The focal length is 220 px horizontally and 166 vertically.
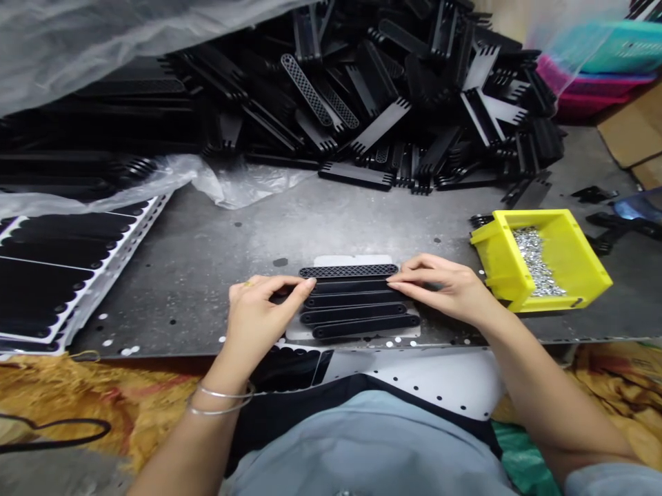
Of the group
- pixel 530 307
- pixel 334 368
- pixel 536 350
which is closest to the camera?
pixel 536 350

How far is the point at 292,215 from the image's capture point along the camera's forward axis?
0.369 metres

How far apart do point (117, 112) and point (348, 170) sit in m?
0.375

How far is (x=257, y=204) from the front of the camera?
0.377m

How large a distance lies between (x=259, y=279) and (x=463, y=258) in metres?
0.315

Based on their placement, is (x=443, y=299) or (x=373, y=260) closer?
(x=443, y=299)

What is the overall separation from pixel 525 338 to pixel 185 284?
0.433 meters

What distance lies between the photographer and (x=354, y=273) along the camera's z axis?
29.4 centimetres

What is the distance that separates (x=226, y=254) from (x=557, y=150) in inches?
23.21

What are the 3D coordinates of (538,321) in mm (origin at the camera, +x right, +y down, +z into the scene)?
(309, 145, 304)

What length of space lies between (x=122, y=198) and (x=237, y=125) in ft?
0.737

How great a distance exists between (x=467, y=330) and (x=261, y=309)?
0.280 meters

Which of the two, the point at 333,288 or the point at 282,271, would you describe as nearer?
the point at 333,288

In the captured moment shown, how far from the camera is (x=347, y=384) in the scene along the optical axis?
1.155ft

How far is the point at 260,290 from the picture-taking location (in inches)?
9.70

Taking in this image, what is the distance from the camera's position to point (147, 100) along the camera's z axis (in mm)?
371

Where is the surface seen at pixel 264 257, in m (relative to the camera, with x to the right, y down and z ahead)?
(-0.101, 0.020, 0.339)

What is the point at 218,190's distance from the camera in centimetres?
36.9

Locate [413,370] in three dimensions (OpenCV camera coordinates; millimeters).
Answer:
(136, 266, 349)

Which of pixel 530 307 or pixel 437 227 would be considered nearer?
pixel 530 307

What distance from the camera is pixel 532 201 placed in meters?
0.344

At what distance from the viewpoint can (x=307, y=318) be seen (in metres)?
0.269

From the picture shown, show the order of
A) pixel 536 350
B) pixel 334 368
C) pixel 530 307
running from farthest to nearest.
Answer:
pixel 334 368, pixel 530 307, pixel 536 350
